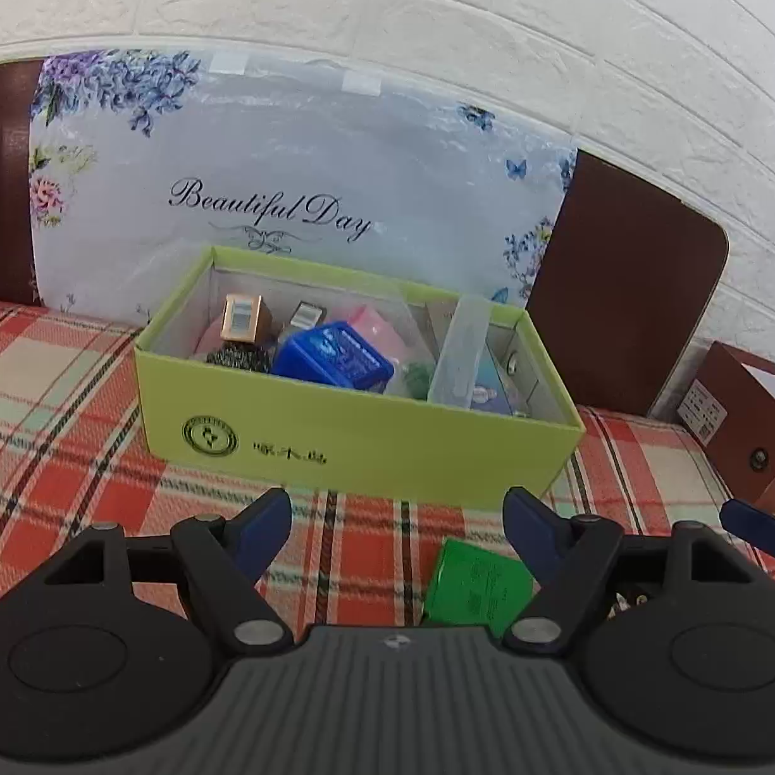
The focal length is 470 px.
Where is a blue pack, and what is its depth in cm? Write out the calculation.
Position in the image: (331, 353)
Opposite edges: (283, 344), (388, 361)
Span in the image = √((388 - 283)² + (361 - 344)²) = 106 px
Real span ≈ 6.8 cm
Depth = focal length × real span / span in the image = 470 × 6.8 / 106 = 30.2 cm
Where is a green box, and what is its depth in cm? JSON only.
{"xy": [246, 425], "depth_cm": 26.9}
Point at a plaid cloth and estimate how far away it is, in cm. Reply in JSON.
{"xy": [21, 445], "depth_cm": 25.1}
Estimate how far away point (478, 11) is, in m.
0.294
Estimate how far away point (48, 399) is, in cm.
29.1
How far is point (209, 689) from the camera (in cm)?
4.7
